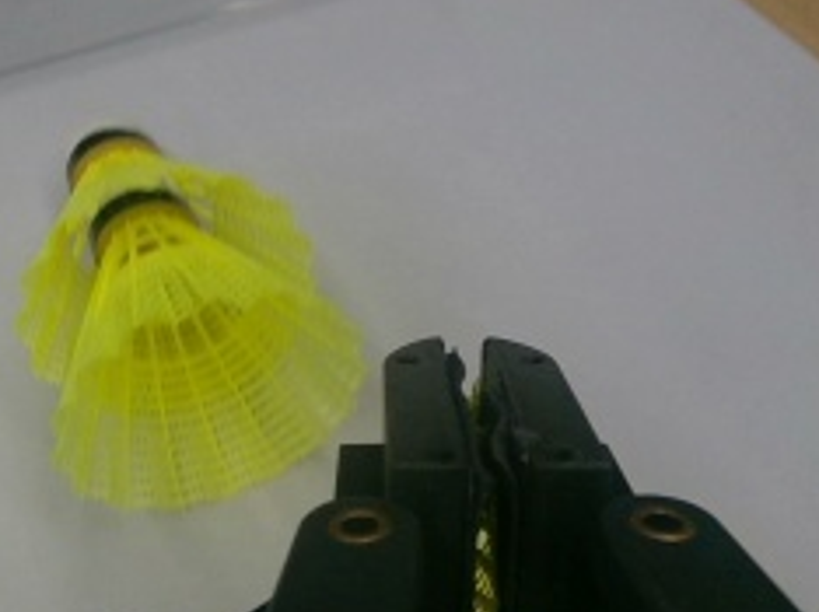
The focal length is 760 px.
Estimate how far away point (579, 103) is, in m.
0.26
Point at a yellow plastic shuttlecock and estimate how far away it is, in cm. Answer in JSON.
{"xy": [190, 337], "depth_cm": 19.0}
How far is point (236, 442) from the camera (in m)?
0.18
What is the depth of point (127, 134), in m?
0.20
